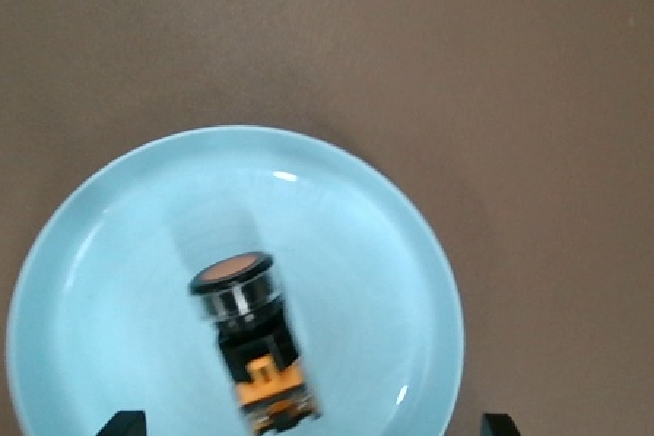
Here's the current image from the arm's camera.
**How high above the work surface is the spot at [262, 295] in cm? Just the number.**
3.7

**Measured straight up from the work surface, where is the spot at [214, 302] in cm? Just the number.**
3.9

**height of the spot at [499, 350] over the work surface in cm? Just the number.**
0.0

